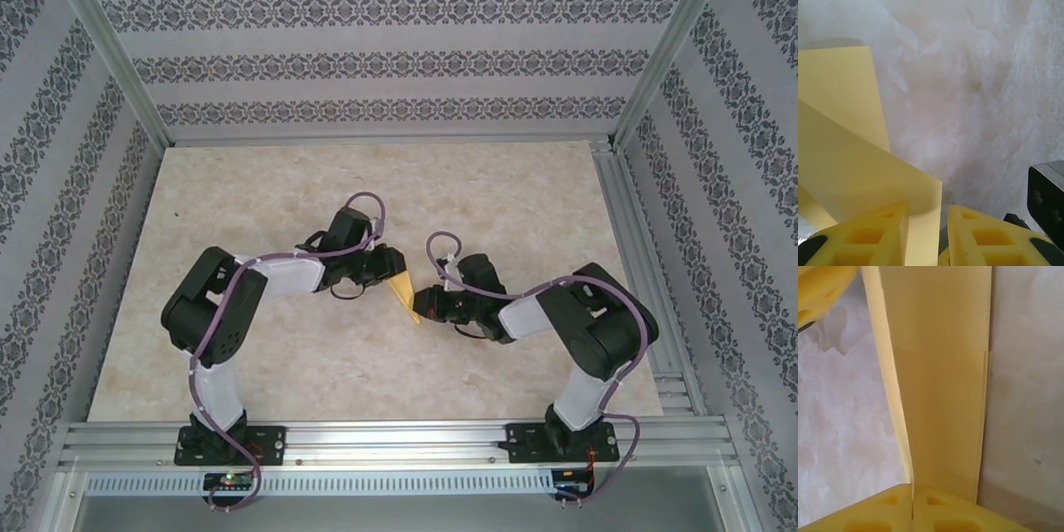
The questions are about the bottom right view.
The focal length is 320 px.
- Estimate the sideways and vertical offset of the paper near x=937, y=345 from the gripper's line of sight.
- right by 0.6 centimeters, up by 4.2 centimeters
- What's the camera depth reading for the paper near x=937, y=345?
- 9.0 centimeters
